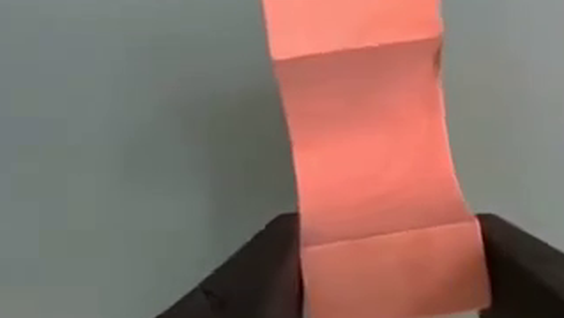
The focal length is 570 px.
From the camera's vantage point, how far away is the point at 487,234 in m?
0.093

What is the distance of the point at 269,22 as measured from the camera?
100mm

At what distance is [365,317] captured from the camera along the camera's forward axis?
0.093m

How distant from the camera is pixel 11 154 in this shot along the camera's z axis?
0.423 feet

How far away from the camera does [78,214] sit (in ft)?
0.418

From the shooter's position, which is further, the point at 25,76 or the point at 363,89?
the point at 25,76

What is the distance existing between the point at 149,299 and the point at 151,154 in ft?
0.100

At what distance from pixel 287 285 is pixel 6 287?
7.5 centimetres

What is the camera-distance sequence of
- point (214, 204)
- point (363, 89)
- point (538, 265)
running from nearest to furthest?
point (538, 265)
point (363, 89)
point (214, 204)

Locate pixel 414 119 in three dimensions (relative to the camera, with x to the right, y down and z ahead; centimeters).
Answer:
(2.5, -0.7, 10.5)

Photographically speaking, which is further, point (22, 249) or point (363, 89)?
point (22, 249)

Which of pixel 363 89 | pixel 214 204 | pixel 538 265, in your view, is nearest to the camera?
pixel 538 265

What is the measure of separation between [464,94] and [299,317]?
2.37 inches

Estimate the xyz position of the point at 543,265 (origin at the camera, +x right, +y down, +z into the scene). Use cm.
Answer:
(3.7, 1.5, 7.8)

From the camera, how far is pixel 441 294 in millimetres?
92

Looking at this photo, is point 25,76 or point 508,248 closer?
point 508,248

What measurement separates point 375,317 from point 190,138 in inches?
2.22

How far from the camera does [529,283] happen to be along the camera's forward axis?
77 mm

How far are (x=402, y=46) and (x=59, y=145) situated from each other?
7.6 cm

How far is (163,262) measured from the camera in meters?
0.126

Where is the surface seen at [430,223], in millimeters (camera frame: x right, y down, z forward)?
(25, 11, 95)

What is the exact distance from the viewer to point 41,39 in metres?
0.129

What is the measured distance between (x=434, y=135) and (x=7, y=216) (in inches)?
3.57
